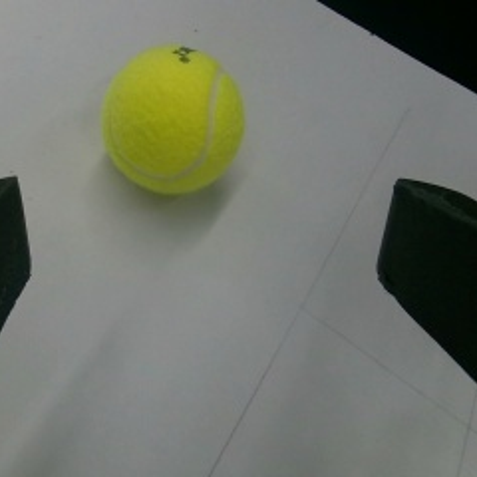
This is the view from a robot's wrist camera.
How far away does the ball sit from the point where this was shot, in cm?
17.4

The ball — how wide is it in reality, in cm?
6.3

